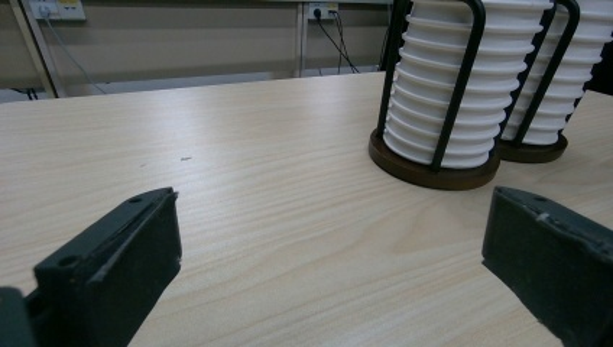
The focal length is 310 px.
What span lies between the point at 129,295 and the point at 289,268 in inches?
4.00

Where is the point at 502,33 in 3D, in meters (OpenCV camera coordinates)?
(0.114, -0.082, 0.182)

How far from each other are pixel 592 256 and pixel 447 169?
179mm

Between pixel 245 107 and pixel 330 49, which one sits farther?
pixel 330 49

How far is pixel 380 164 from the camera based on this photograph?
252 millimetres

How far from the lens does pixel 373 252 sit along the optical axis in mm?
174

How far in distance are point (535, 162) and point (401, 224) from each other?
167mm

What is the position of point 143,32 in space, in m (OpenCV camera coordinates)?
(-0.667, -0.580, 1.277)

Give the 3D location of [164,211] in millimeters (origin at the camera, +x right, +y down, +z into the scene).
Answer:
(-38, 10, 82)

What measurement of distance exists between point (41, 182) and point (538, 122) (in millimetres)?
382

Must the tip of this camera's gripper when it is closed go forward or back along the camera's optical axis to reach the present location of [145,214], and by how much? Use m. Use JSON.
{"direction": "back", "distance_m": 0.038}

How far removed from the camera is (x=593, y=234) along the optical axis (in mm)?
64

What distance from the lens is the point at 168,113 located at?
0.328 meters

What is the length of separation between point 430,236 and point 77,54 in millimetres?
1502

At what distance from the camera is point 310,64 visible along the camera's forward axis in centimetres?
166.9

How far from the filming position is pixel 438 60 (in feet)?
0.660

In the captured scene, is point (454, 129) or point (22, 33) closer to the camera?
point (454, 129)

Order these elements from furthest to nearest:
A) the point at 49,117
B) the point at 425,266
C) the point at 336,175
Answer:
the point at 49,117 → the point at 336,175 → the point at 425,266

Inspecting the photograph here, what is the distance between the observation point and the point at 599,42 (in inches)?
9.16

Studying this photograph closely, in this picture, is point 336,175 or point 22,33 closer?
point 336,175

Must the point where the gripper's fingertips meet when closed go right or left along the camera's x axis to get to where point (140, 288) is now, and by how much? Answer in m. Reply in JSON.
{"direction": "left", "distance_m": 0.047}

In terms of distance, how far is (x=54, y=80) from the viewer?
1.227m

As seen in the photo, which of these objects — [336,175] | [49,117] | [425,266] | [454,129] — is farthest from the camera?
[49,117]

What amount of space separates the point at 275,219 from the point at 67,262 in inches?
5.53

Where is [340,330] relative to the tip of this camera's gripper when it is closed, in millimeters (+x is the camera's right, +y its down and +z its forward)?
(5, 60, 21)

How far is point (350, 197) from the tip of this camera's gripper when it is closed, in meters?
0.106

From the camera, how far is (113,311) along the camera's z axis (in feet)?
0.203
